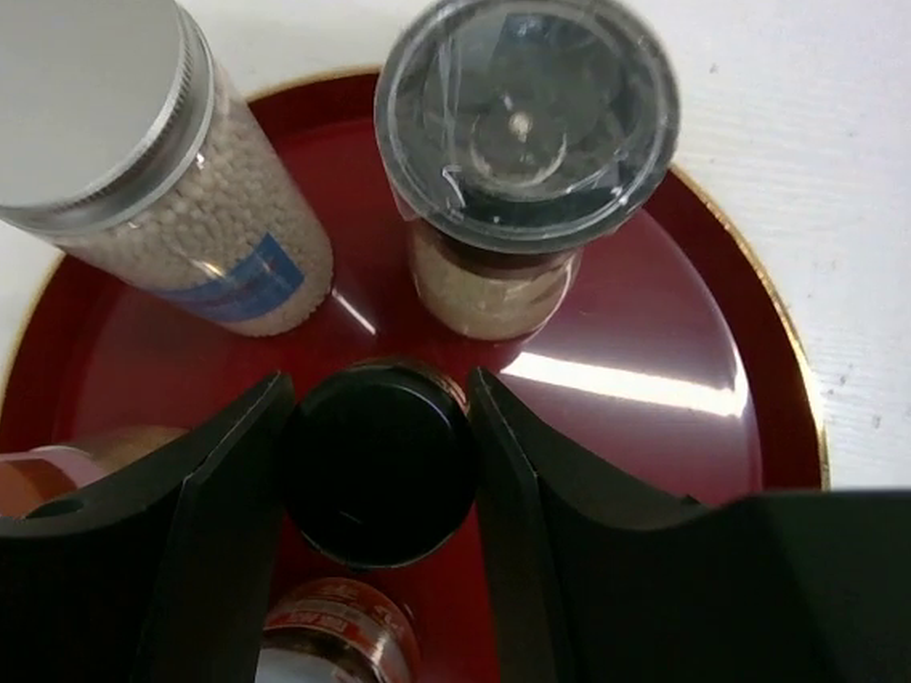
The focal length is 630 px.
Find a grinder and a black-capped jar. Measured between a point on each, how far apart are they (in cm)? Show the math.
Grinder: pixel (518, 154), depth ≈ 12.5 cm
Black-capped jar: pixel (377, 467), depth ≈ 12.6 cm
Gap in the image plane ≈ 6.8 cm
Depth gap = 12.6 - 12.5 = 0.1 cm
Distance = sqrt(gap in the image plane^2 + depth gap^2) = sqrt(6.8^2 + 0.1^2) = 6.8 cm
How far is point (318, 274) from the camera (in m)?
0.238
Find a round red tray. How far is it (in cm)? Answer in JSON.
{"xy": [623, 363], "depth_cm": 24.6}
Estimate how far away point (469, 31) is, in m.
0.131
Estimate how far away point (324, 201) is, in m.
0.270
